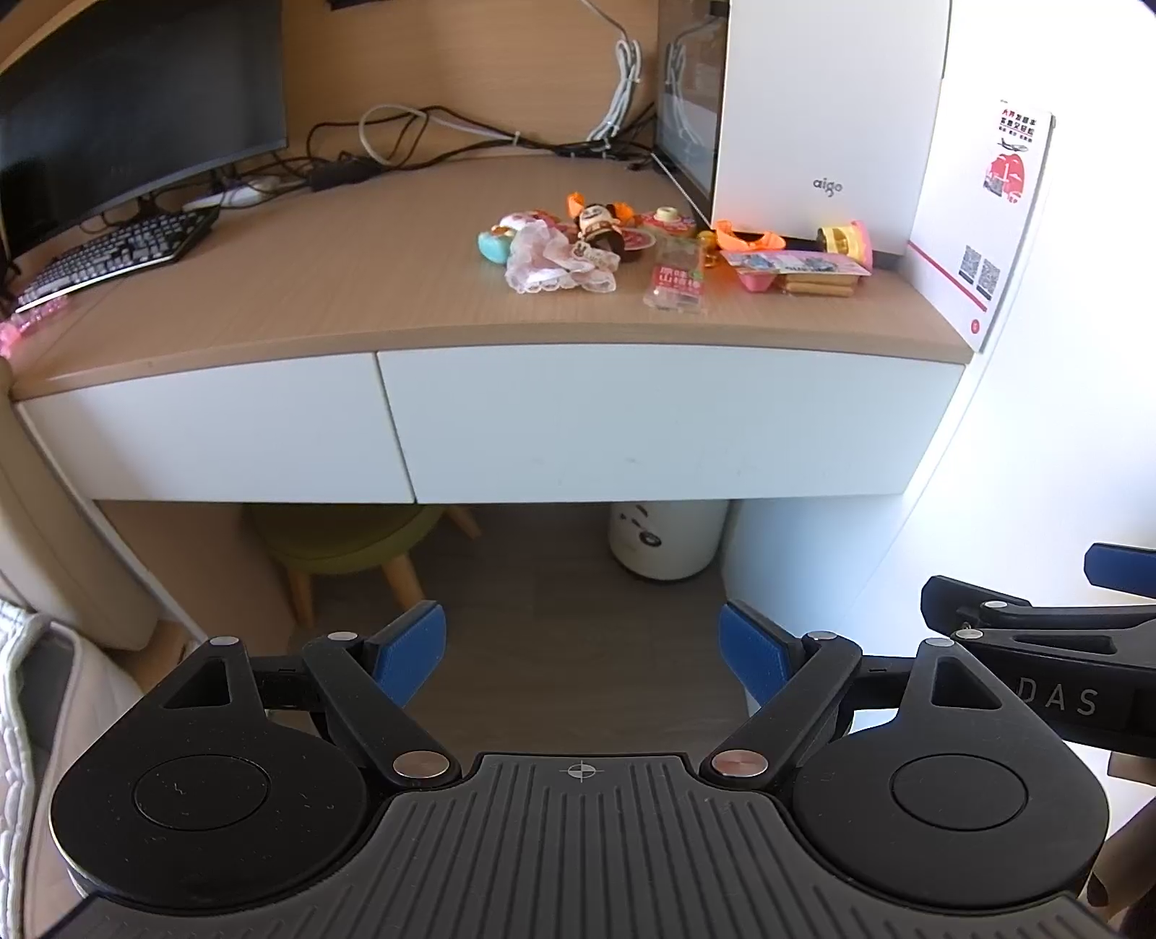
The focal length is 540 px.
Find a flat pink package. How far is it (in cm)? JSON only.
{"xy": [803, 266], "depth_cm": 36.7}
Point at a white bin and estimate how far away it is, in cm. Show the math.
Pixel: (667, 539)
Edge pixels: (608, 542), (721, 539)
Span in pixels = sqrt((721 - 608)**2 + (542 - 539)**2) = 113 px
Actual span ~ 23.7 cm
Depth = focal length * actual span / span in pixels = 540 * 23.7 / 113 = 113.3 cm
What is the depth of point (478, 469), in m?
0.425
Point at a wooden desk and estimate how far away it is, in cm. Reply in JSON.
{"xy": [288, 304], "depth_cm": 37.1}
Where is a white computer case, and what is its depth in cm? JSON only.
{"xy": [816, 108], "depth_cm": 34.1}
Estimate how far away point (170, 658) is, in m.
0.594
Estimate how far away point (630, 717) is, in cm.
93.4
